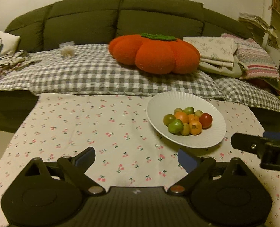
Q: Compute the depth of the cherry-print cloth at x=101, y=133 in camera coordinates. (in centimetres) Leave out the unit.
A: 30.9
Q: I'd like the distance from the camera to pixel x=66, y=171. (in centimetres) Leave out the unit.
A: 7.2
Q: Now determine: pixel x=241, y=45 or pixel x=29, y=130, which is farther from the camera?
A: pixel x=241, y=45
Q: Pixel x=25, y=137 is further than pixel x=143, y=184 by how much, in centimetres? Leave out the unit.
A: 4.1
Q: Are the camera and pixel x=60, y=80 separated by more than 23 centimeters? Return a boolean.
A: true
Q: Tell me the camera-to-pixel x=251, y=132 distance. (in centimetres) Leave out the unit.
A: 34.1
